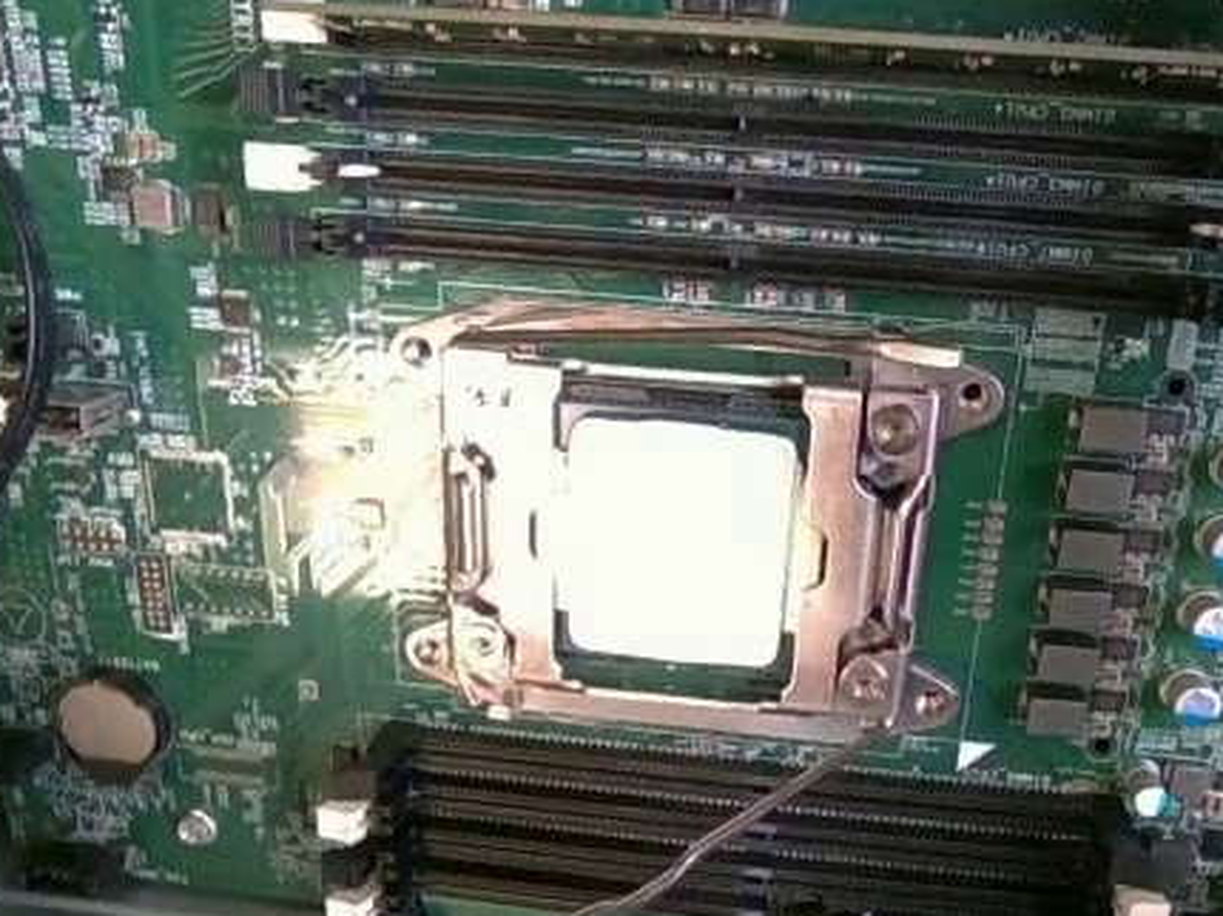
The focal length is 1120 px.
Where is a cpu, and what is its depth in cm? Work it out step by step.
Pixel: (684, 539)
Edge pixels: (540, 527), (789, 555)
Apparent span = √((789 - 540)² + (555 - 527)²) = 251 px
Real span ≈ 4.3 cm
Distance from the camera = focal length × real span / apparent span = 1120 × 4.3 / 251 = 19.2 cm
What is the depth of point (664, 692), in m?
0.207
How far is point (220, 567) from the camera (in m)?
0.210
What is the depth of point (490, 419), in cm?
18.8
